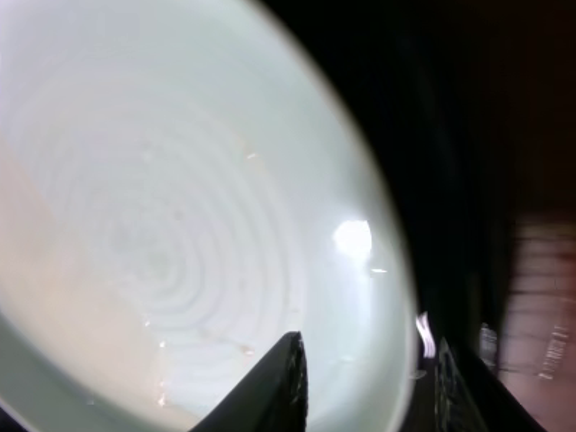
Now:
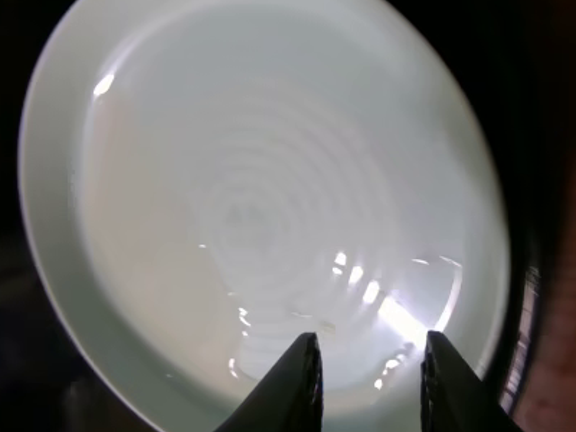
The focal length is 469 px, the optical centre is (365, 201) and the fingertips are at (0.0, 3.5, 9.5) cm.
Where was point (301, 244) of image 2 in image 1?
[202, 264]
